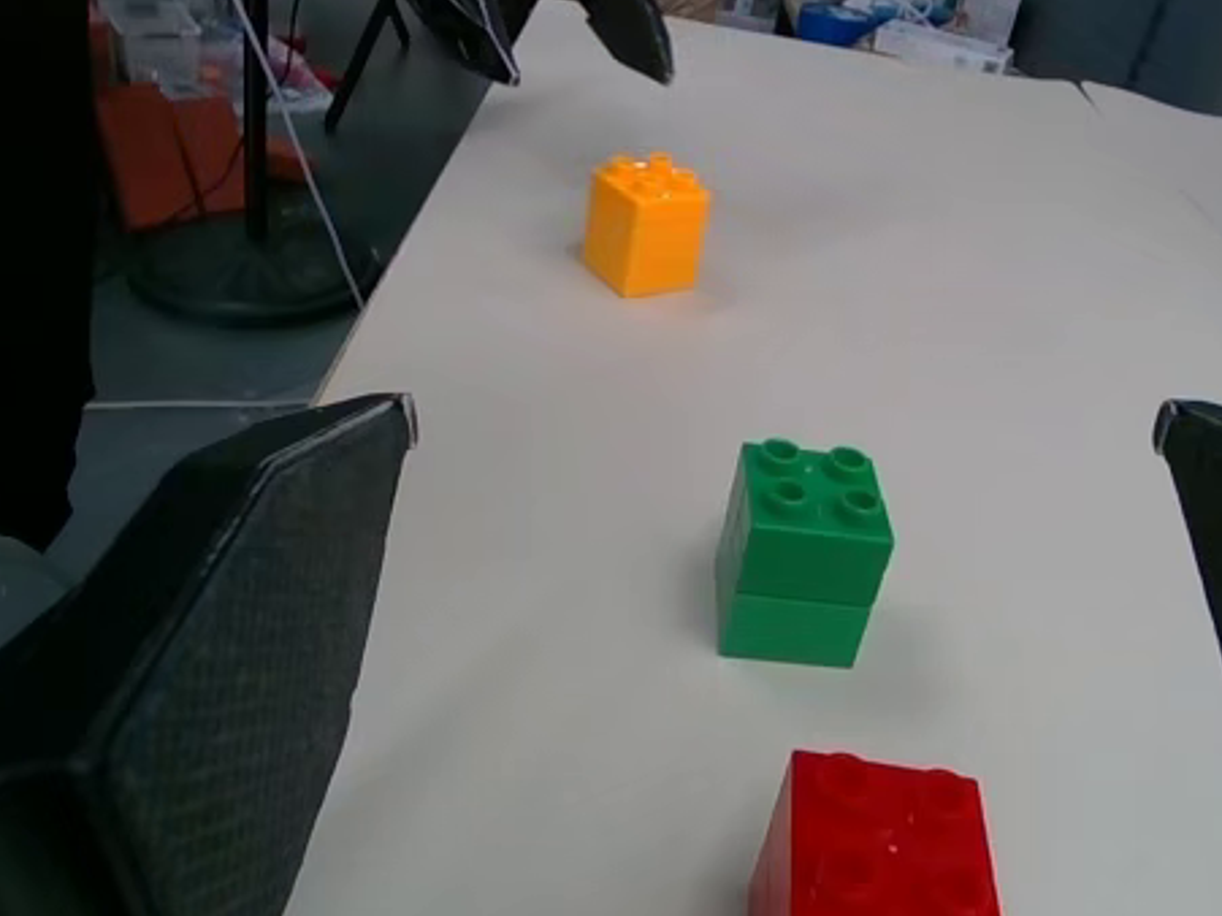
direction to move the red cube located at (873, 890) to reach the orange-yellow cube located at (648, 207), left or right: left
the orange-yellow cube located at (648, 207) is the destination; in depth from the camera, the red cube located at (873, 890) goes farther
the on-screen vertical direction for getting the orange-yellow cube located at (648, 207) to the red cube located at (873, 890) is down
